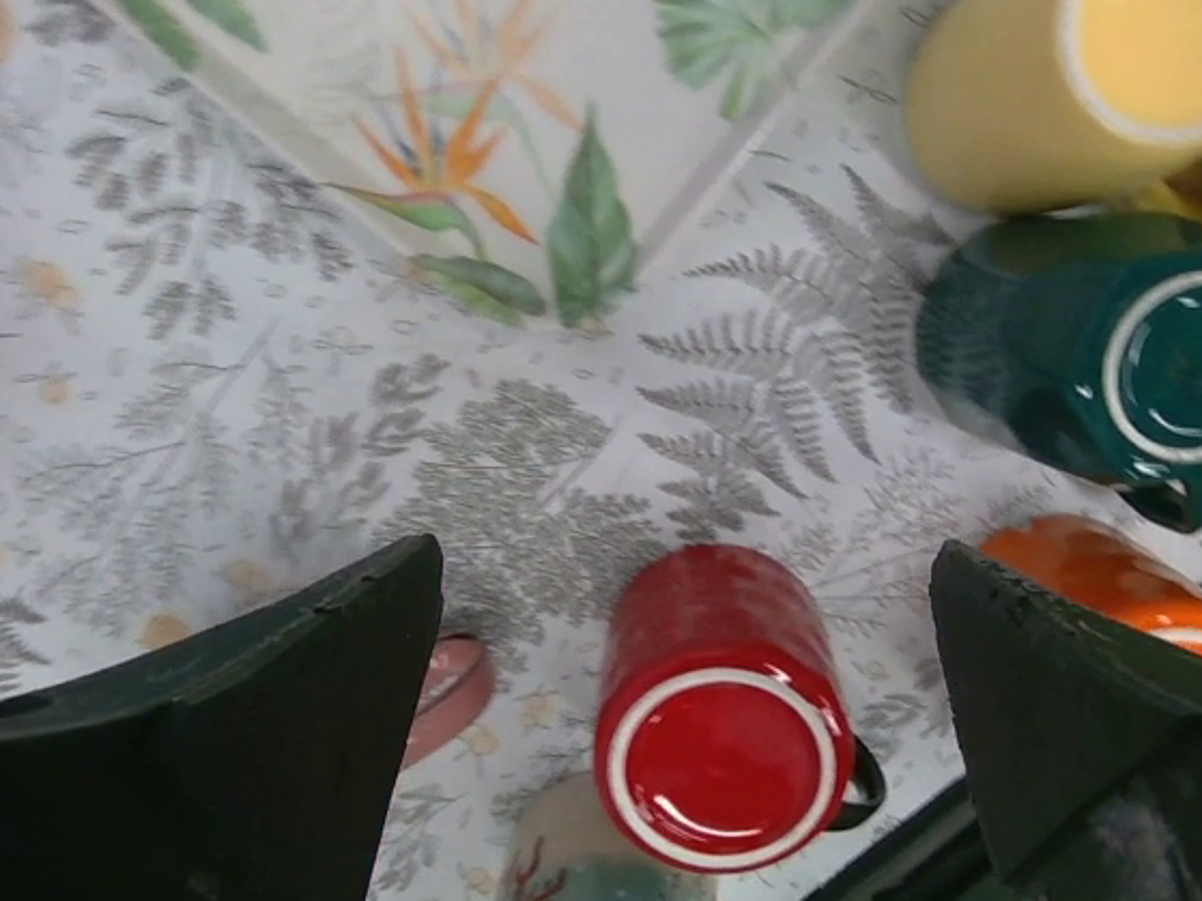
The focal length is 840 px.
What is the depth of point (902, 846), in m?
0.36
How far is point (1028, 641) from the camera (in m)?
0.11
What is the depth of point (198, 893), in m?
0.08
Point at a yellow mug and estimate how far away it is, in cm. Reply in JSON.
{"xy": [1110, 61], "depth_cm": 19.7}
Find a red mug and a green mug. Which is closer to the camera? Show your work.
Red mug: pixel (727, 760), depth ≈ 25.6 cm
Green mug: pixel (1125, 347), depth ≈ 20.2 cm
Depths: 20.2 < 25.6
Closer: green mug
